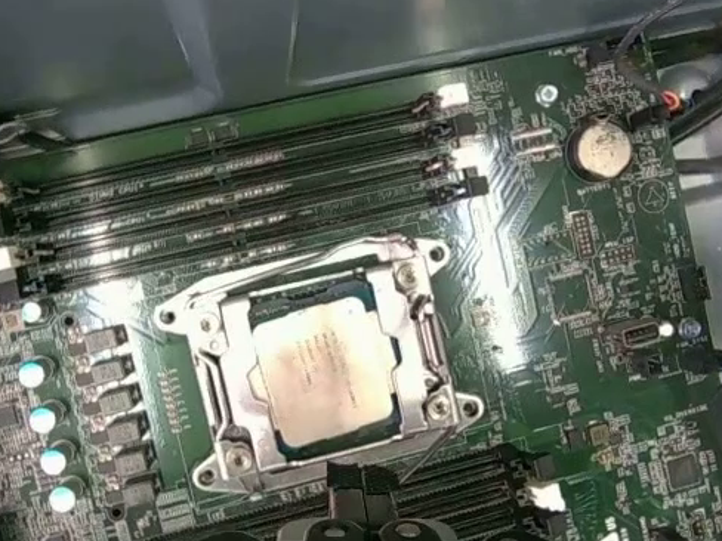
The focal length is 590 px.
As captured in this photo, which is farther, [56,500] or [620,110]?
[620,110]

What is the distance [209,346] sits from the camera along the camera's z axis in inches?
7.74

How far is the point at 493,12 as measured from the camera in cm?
17.3

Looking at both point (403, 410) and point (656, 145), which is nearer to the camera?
point (403, 410)

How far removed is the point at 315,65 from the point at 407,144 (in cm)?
4.3

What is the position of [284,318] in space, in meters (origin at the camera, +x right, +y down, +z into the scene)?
(-0.026, 0.016, 0.195)

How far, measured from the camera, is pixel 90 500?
0.637 ft

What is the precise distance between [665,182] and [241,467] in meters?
0.186

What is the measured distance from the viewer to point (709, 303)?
244 millimetres

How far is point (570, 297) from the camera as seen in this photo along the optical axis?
220mm

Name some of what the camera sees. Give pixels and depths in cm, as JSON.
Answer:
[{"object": "green motherboard", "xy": [564, 290], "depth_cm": 22.0}, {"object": "cpu", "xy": [324, 374], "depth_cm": 19.8}]

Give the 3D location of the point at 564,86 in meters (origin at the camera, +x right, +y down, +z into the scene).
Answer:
(0.074, -0.068, 0.219)

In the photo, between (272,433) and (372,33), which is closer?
(372,33)

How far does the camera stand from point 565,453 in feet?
0.725

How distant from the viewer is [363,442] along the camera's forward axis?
0.204 meters

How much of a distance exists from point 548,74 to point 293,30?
4.34 inches

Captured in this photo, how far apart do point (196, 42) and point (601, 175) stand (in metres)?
0.147

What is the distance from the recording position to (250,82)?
0.179 m
